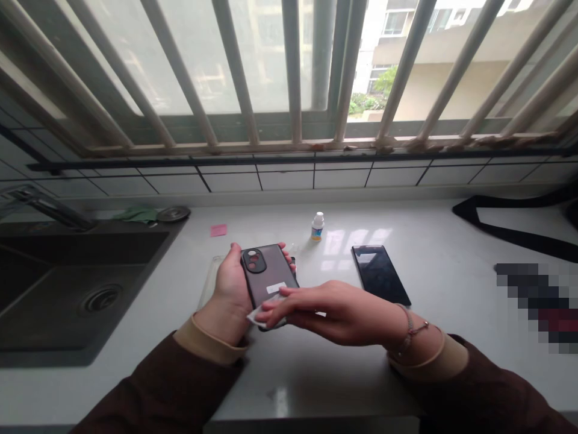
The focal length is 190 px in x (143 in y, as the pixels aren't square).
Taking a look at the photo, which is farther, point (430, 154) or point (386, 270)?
point (430, 154)

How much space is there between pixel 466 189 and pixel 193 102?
75.9 cm

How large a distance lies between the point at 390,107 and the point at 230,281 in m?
0.533

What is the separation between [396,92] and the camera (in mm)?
370

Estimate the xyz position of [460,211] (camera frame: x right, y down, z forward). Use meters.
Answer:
(0.471, -0.021, 0.508)

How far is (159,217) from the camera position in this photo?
0.565 meters

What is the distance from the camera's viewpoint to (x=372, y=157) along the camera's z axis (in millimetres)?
472

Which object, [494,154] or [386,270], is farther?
[494,154]

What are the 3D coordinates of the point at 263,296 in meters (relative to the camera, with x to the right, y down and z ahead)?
(-0.035, 0.151, 0.276)

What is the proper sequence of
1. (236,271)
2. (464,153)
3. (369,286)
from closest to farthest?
(236,271) < (369,286) < (464,153)

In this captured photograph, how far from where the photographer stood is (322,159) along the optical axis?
0.481 meters

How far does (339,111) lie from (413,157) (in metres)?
0.236

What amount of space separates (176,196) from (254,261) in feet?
1.392

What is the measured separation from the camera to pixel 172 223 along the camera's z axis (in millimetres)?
578

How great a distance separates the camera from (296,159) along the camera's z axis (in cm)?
48.2

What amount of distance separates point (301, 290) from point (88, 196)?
2.406 feet

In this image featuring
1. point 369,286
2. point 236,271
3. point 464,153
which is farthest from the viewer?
point 464,153

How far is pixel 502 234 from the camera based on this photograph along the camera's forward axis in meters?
0.426

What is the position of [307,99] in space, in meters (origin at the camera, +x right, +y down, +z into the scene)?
(0.049, -0.406, 0.502)

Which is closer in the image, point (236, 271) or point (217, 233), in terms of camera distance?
point (236, 271)

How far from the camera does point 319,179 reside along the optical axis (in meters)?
0.535

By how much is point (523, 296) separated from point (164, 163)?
0.844 m

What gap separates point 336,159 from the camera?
480mm
